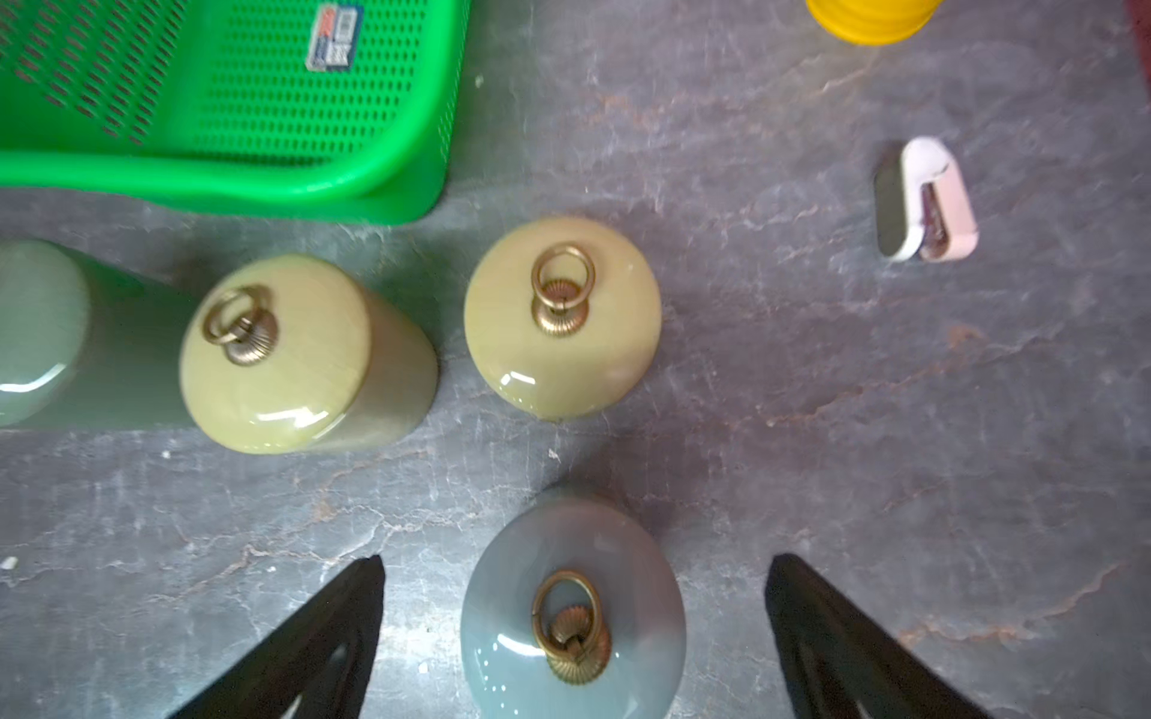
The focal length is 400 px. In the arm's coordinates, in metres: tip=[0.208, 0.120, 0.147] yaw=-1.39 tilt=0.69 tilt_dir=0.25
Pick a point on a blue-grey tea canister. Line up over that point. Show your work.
Blue-grey tea canister: at (572, 615)
Spot straight below the gripper: (578, 540)
Error right in the picture ≈ -0.002 m
Error up in the picture ≈ -0.021 m
Picture right, in the arm's axes = (cos(yaw), sin(yaw)) = (cos(-1.39), sin(-1.39)) = (0.180, -0.984)
Picture up, in the arm's axes = (-sin(yaw), cos(yaw)) = (0.984, 0.180)
Move = error right × picture right + error up × picture up = -0.002 × (0.180, -0.984) + (-0.021) × (0.984, 0.180) = (-0.021, -0.002) m
New position = tip + move = (0.208, 0.120) + (-0.021, -0.002) = (0.187, 0.118) m
Distance to move = √((-0.021)² + (-0.002)²) = 0.021 m
Lined up to begin with (within 0.02 m)? 0.021 ≥ 0.02, so no
